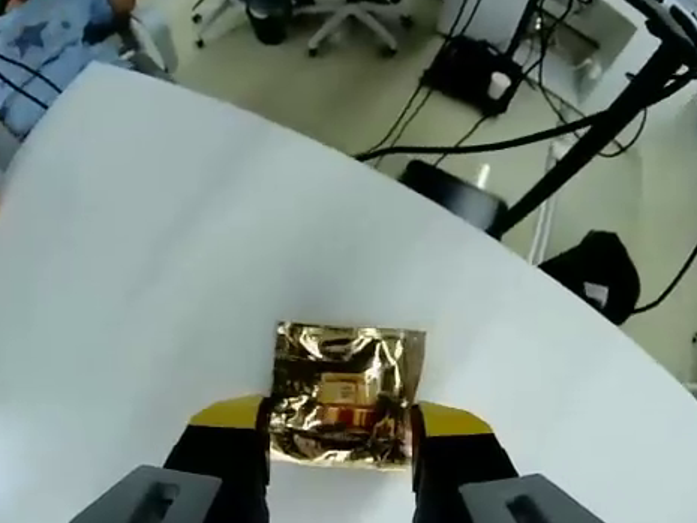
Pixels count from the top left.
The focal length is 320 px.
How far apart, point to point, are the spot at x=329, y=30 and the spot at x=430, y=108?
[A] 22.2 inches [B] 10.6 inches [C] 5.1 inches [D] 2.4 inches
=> A
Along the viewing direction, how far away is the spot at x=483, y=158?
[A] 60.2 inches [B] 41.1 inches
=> B
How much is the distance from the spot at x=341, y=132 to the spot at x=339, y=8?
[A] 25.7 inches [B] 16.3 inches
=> A
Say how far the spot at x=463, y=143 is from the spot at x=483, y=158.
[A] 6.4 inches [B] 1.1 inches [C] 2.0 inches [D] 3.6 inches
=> D
